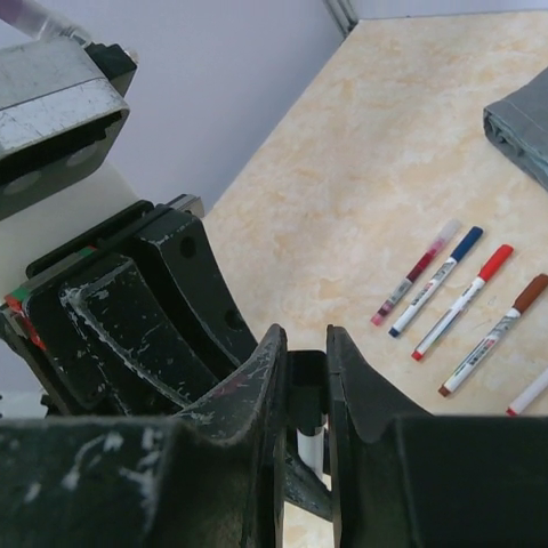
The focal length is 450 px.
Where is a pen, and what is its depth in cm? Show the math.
Location: (542, 280)
Edge pixels: (442, 394), (547, 275)
Apparent span = sqrt((547 - 442)^2 + (394 - 275)^2) = 159 px
Actual span: about 14.0 cm
Depth = focal length * actual span / apparent span = 450 * 14.0 / 159 = 39.6 cm
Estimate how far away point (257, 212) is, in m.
0.682
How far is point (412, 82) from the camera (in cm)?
64.0
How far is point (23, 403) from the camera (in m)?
0.424
